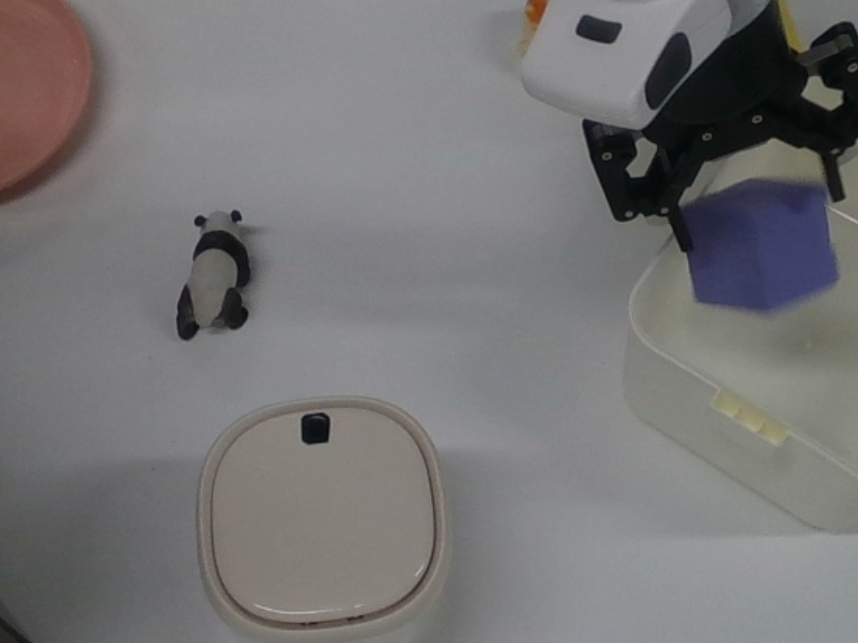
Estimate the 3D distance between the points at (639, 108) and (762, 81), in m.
0.091
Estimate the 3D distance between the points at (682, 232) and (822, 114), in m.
0.096
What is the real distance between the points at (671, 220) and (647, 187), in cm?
2.6
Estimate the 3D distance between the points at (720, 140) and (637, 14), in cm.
13.6
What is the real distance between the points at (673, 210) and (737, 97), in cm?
10.4
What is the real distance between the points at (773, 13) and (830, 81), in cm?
7.2
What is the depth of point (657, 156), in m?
0.731
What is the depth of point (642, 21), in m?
0.579
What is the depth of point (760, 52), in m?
0.630
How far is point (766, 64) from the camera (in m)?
0.638
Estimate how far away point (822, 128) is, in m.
0.719
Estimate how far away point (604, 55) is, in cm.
58.3
